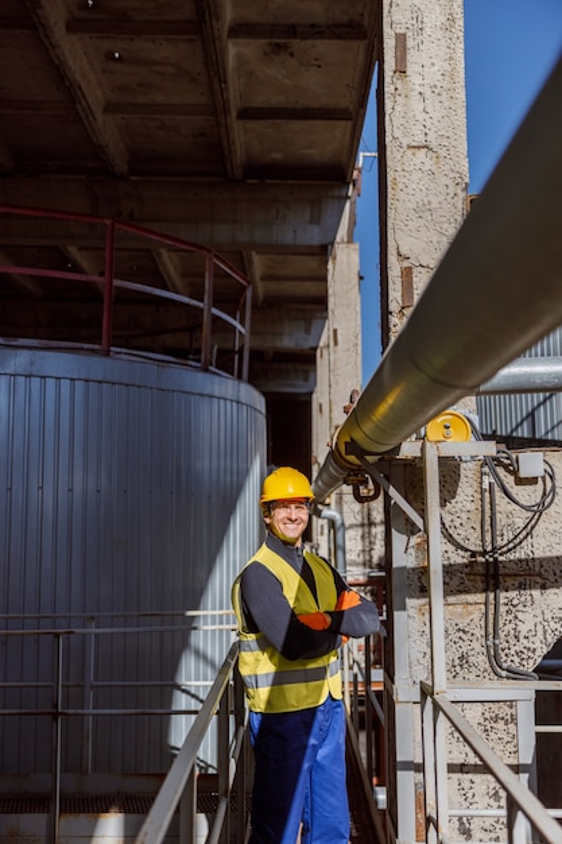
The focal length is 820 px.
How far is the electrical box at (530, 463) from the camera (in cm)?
486.7
